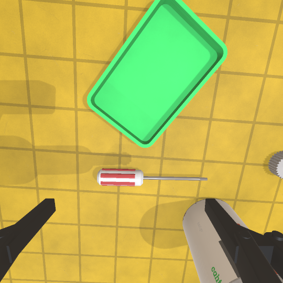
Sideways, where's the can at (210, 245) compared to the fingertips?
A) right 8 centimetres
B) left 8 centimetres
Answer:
A) right 8 centimetres
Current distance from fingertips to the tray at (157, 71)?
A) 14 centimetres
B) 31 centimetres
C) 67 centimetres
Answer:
A) 14 centimetres
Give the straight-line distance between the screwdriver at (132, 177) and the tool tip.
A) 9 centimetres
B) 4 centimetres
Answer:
A) 9 centimetres
